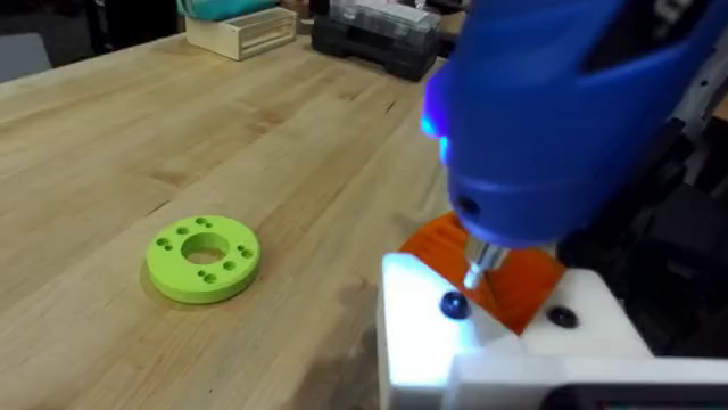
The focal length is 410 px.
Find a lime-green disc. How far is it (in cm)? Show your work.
Position in the image: (190, 283)
Endpoints: (147, 259), (258, 259)
Size in pixels = 258 - 147 = 111 px
True size ~ 8.5 cm
Distance = focal length * true size / size in pixels = 410 * 8.5 / 111 = 31.4 cm
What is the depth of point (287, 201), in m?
0.444
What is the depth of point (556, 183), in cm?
9.0
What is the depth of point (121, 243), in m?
0.358
